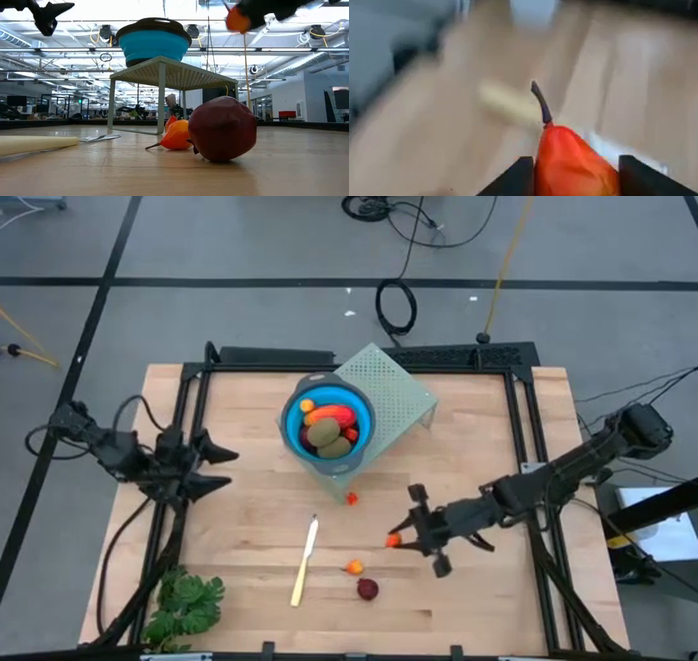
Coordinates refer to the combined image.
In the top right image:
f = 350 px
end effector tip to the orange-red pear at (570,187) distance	1.3 cm
